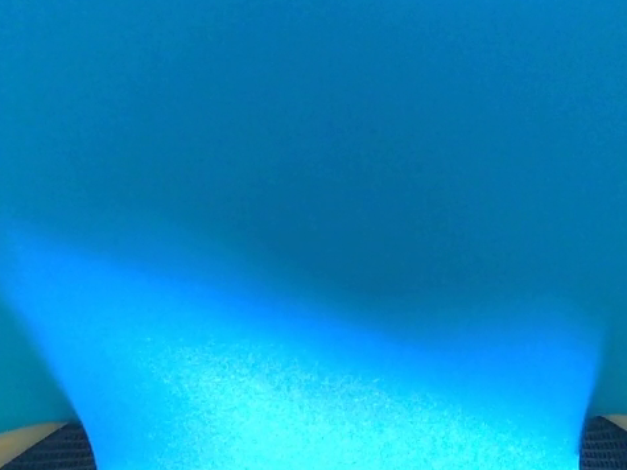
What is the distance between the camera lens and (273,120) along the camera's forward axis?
0.07 meters

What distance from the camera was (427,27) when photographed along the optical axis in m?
0.07

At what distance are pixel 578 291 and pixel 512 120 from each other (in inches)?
1.20

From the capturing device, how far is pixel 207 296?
0.267 ft

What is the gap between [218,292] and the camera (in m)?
0.08

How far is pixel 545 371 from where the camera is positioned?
0.281 ft

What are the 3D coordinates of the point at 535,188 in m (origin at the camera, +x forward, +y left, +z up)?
(0.074, -0.032, 0.007)

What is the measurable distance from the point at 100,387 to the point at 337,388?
0.132 ft

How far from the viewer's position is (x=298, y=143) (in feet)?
0.24

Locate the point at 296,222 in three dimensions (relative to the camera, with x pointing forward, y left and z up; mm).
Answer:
(77, 3, 2)

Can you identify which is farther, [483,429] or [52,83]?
[483,429]

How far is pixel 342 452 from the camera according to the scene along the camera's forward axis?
9.2 cm

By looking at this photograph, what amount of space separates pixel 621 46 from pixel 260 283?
0.196 ft

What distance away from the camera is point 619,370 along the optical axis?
8.5cm

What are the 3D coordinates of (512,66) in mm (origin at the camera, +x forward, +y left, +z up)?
(67, -26, 22)

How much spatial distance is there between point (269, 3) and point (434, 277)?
0.150 feet

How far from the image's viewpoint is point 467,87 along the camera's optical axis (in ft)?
0.23

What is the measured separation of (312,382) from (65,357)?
41mm

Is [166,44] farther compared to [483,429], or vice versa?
[483,429]

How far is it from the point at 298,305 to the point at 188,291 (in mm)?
18
